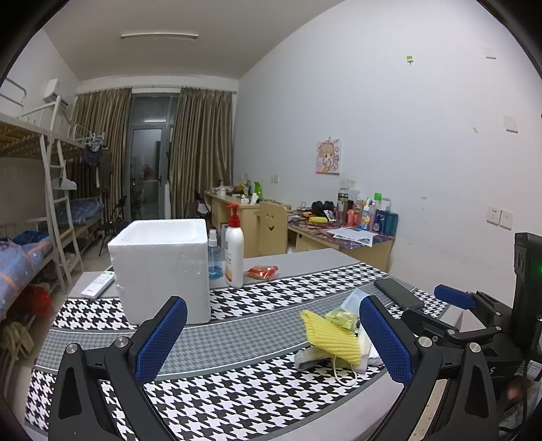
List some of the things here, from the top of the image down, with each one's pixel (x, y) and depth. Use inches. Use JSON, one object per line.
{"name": "cartoon girl picture", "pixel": [328, 152], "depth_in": 65.5}
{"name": "wooden chair", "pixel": [273, 240], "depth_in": 56.0}
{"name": "blue spray bottle", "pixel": [214, 260], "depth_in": 20.4}
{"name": "white foam box", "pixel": [153, 261], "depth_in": 11.3}
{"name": "red snack packet", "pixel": [260, 272], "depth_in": 21.5}
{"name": "black smartphone", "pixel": [398, 293], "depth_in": 18.1}
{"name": "yellow sponge cloth", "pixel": [341, 342], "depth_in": 9.5}
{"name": "gray cloth", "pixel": [304, 359], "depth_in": 9.9}

